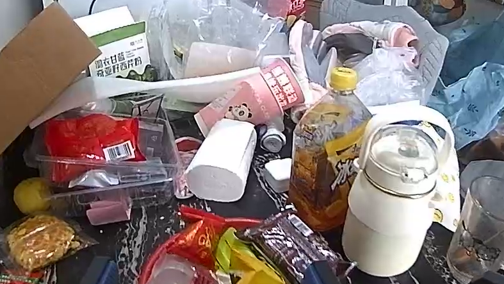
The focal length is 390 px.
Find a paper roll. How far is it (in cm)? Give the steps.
Location: (217, 172)
Endpoints: (197, 153), (250, 166)
Apparent span = √((250 − 197)² + (166 − 153)²) = 55 px
Actual span ≈ 7.5 cm
Depth = focal length × actual span ÷ apparent span = 390 × 7.5 ÷ 55 = 53.2 cm
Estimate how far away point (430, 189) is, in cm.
34.7
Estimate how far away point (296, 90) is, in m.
0.613
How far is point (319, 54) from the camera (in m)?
0.753
